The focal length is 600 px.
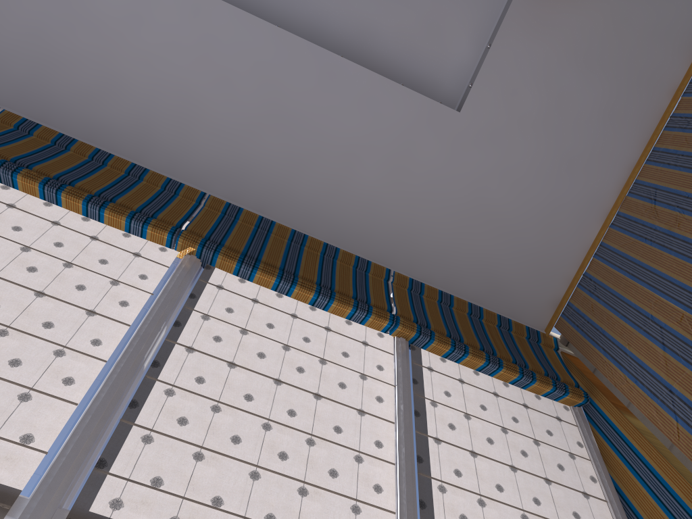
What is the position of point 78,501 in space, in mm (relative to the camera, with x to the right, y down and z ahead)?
(-1067, 896, 2278)

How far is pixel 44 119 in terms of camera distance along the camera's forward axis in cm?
437

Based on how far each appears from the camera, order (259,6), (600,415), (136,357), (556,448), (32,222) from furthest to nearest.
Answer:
(259,6), (600,415), (556,448), (32,222), (136,357)

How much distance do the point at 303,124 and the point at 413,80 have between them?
95 centimetres

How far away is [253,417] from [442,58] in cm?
311

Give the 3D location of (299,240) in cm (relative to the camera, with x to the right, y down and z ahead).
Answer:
(-46, -20, 458)

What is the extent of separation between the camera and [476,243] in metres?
4.82

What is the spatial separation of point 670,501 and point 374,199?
2.78 metres

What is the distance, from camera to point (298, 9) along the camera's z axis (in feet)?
14.7

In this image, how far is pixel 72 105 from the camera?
14.3 feet

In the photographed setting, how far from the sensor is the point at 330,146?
455 cm

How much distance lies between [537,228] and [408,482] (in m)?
2.55

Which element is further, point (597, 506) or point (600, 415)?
point (600, 415)

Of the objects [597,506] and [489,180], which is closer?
[597,506]

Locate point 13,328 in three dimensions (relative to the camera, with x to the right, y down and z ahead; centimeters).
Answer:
(-163, 29, 282)

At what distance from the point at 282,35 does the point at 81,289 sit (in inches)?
90.1

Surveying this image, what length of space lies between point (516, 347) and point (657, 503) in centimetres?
150

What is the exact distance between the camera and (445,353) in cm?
414

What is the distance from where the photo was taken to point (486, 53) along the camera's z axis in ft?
14.7

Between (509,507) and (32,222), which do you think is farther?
(32,222)

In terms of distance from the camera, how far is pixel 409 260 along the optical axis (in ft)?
15.8

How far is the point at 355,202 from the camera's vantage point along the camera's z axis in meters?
4.67

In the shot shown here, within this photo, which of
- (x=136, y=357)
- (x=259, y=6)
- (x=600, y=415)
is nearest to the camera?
(x=136, y=357)
